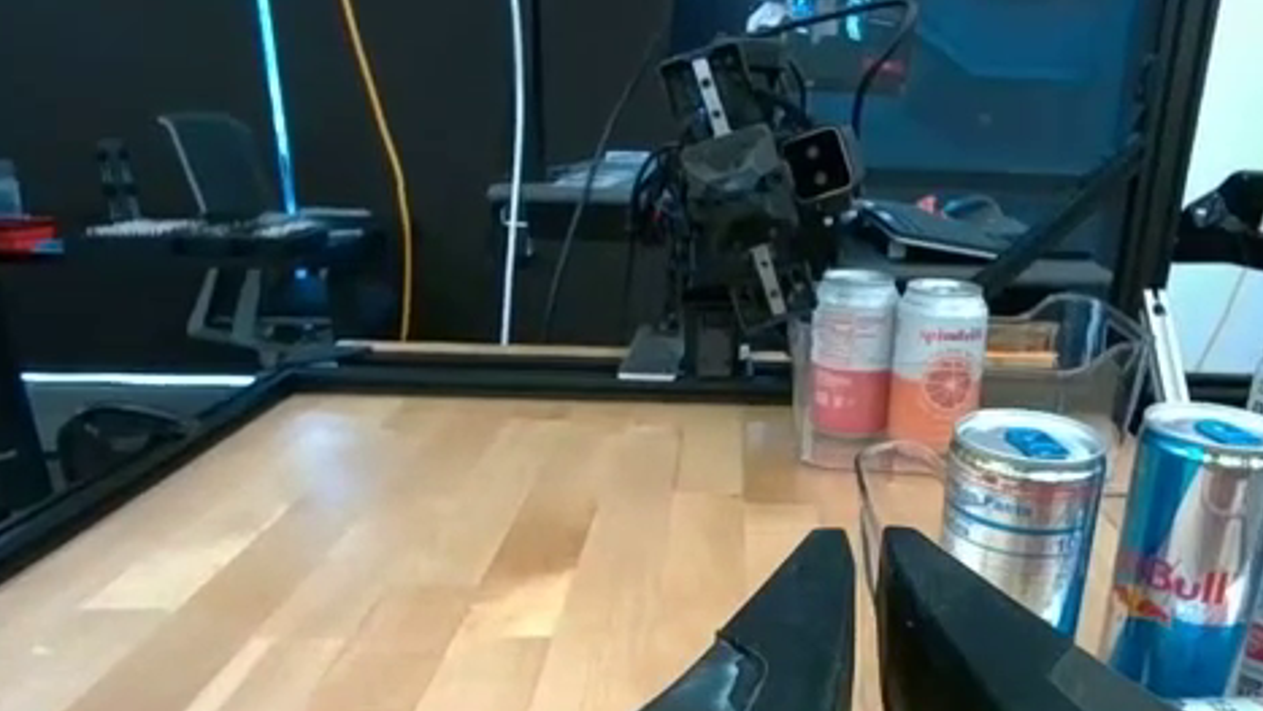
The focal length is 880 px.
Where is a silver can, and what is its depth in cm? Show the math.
Location: (1023, 452)
Edge pixels: (945, 505), (1094, 531)
Apparent size = √((1094 - 945)² + (531 - 505)²) = 151 px
Physical size ≈ 5.2 cm
Distance from the camera = focal length · physical size / apparent size = 880 · 5.2 / 151 = 30.3 cm
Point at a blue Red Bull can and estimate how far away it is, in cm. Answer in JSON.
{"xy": [1215, 450], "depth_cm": 31.7}
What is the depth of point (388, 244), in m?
2.454
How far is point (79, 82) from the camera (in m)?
2.223
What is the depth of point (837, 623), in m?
0.078
